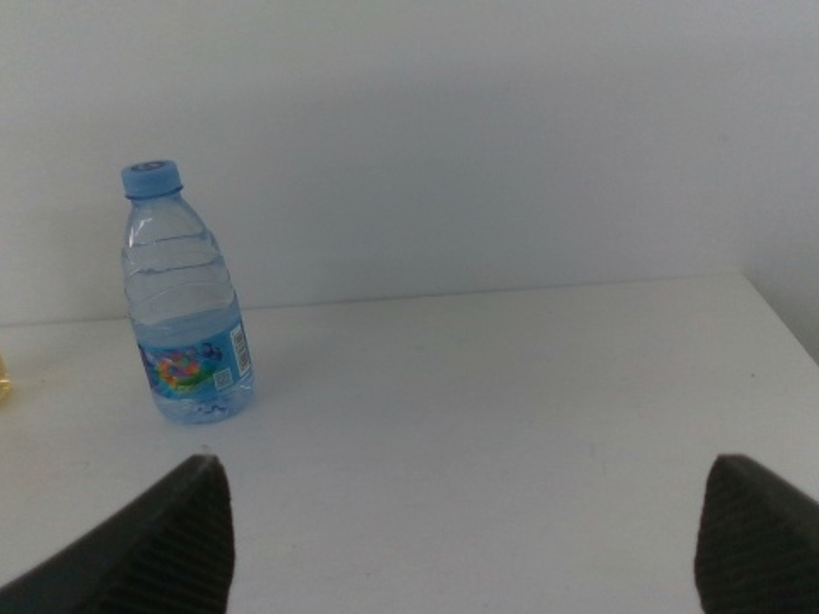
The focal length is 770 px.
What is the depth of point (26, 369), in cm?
60.9
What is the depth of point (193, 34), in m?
0.573
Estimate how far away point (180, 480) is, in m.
0.105
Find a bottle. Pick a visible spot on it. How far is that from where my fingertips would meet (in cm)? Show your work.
Where the fingertips would meet: pixel (461, 519), depth ≈ 11.9 cm
Bottle: pixel (180, 290), depth ≈ 47.5 cm
Forward = object depth − fingertip depth = 47.5 − 11.9 = 35.6 cm
Right of the fingertips ≈ -15.1 cm
Down from the fingertips ≈ -4.5 cm
Distance = √(forward² + right² + down²) = √(35.6² + (-15.1)² + (-4.5)²) = 38.9 cm
